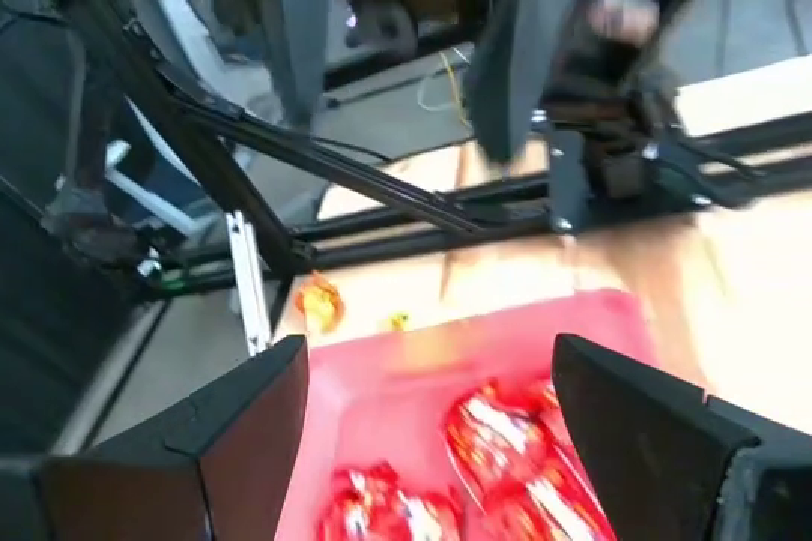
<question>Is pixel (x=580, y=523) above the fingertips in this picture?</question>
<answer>no</answer>
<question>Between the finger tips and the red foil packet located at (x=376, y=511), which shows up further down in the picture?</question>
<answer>the red foil packet located at (x=376, y=511)</answer>
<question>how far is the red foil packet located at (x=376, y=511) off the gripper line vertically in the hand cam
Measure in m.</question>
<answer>down 0.207m</answer>
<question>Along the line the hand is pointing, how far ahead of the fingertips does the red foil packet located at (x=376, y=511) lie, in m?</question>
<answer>about 0.149m</answer>
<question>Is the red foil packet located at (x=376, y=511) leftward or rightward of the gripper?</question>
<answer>left</answer>
